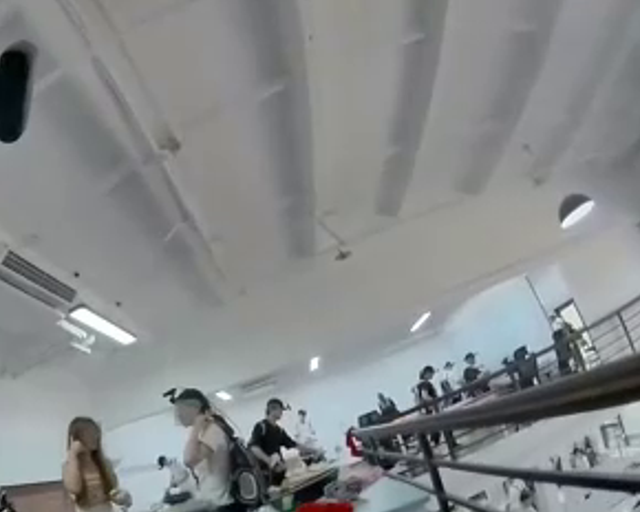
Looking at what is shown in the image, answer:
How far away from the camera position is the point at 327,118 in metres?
3.397

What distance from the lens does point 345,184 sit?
428.1 cm

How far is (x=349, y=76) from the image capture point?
3.176 metres

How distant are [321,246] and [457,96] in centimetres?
247.0

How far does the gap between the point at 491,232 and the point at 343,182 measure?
2.563 metres

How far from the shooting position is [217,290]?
14.314 ft

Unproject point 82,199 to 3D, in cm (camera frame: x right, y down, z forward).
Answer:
(-189.6, -59.2, 239.8)

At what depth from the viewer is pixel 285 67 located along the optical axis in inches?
109.96

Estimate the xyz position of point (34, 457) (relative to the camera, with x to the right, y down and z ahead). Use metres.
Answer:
(-3.100, 2.169, 2.325)

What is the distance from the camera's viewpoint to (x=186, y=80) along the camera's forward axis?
93.46 inches

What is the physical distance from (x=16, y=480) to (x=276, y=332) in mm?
3783

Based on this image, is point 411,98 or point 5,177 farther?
point 411,98

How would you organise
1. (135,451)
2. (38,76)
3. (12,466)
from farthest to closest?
(135,451), (12,466), (38,76)

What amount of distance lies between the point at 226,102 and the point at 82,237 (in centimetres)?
174.6

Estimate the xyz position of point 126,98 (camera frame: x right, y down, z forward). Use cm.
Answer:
(-116.6, -113.4, 200.1)

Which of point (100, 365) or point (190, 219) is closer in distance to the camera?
point (190, 219)

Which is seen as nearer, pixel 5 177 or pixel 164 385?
pixel 5 177

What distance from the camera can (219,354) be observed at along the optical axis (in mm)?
4368

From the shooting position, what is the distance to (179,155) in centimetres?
275.9

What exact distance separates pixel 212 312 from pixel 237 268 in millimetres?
819

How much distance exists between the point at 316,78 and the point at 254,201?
1.376 metres

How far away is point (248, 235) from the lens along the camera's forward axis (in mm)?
4006

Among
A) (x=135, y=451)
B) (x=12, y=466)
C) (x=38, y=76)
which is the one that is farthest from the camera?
(x=135, y=451)
